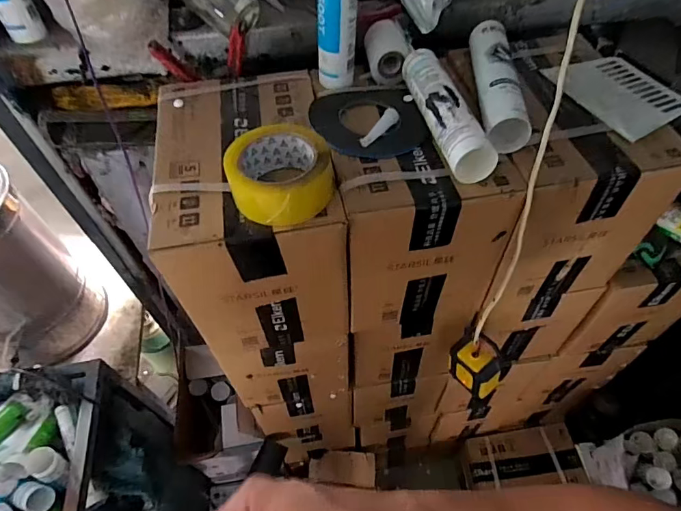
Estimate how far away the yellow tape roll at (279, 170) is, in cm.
46.2
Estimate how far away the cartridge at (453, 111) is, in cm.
52.5
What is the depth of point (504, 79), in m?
0.52
